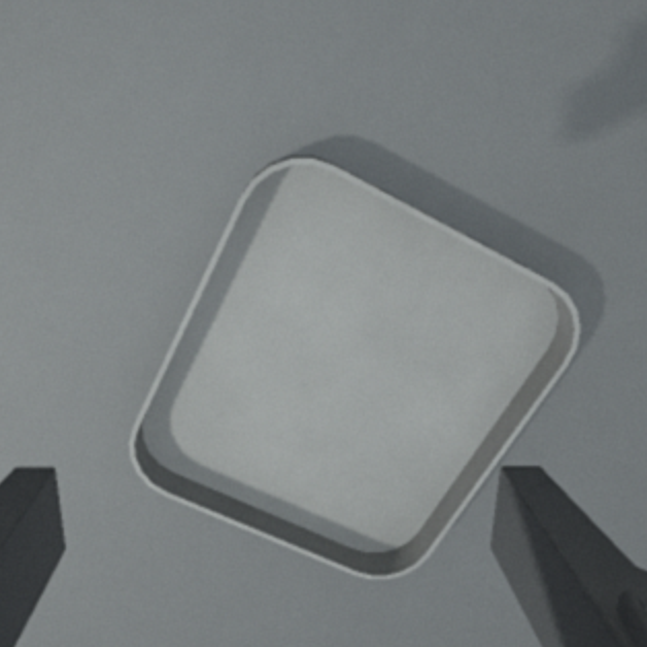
front-most of the spot at pixel x=563, y=396, the spot at pixel x=279, y=23	spot at pixel x=279, y=23
the tray near x=349, y=371 distance from lens (m)	0.272
d(the tray near x=349, y=371, the spot at pixel x=353, y=586) (m)	0.117
